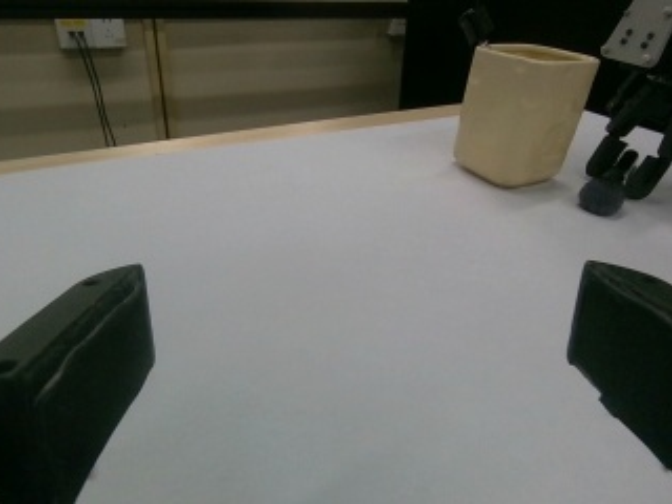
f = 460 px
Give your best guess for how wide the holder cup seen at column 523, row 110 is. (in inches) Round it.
4in wide.
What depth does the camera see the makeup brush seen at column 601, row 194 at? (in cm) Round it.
I'd say 37cm.
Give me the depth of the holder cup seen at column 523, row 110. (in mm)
It's roughly 368mm from the lens.
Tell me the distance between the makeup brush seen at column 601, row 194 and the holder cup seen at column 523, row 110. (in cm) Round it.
Straight line: 9cm.
